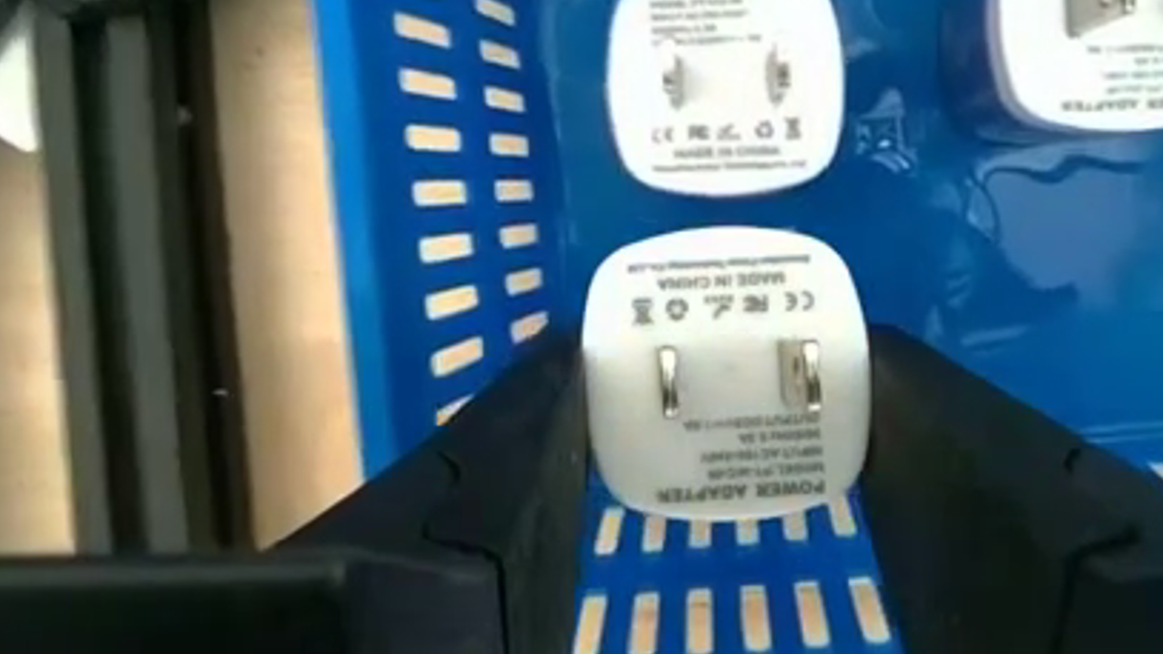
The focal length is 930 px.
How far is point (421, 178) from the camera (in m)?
0.114
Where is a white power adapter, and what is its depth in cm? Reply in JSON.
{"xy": [724, 384], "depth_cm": 9.5}
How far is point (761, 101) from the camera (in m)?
0.116
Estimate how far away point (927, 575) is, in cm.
8.1
